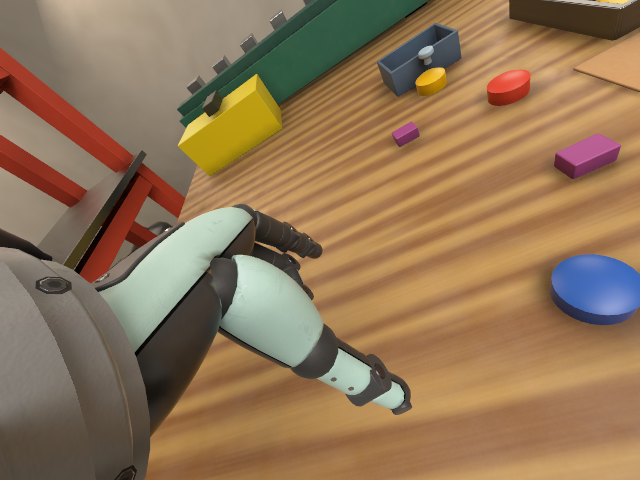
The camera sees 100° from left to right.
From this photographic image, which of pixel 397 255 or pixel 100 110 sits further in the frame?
pixel 100 110

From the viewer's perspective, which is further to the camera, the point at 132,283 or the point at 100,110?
the point at 100,110

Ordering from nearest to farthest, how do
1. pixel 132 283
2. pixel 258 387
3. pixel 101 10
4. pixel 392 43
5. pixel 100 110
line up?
1. pixel 132 283
2. pixel 258 387
3. pixel 392 43
4. pixel 101 10
5. pixel 100 110

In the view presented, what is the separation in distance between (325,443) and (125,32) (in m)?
2.951

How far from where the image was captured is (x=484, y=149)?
39.3cm

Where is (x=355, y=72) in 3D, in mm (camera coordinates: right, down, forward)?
(105, -497, 800)

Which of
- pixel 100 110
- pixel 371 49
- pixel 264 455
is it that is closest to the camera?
pixel 264 455

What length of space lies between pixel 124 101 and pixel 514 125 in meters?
3.033

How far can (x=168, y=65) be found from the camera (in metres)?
2.250

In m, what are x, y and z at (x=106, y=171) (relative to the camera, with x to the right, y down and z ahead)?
(-1.906, -0.612, 2.404)

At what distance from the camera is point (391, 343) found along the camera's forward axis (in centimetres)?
30.1

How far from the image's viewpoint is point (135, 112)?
8.082ft

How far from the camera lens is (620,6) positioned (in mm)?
363

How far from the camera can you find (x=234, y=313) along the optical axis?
0.241 ft

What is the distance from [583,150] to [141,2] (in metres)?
2.826

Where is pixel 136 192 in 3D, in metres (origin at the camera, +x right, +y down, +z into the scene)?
(-0.712, -0.184, 1.045)

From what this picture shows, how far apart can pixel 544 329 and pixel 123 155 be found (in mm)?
1341

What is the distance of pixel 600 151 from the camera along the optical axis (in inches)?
11.23

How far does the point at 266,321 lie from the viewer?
7.6 centimetres

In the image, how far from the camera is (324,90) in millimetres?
841

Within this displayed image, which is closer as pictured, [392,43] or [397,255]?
[397,255]

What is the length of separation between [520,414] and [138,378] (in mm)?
285

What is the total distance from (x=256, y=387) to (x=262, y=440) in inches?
2.36
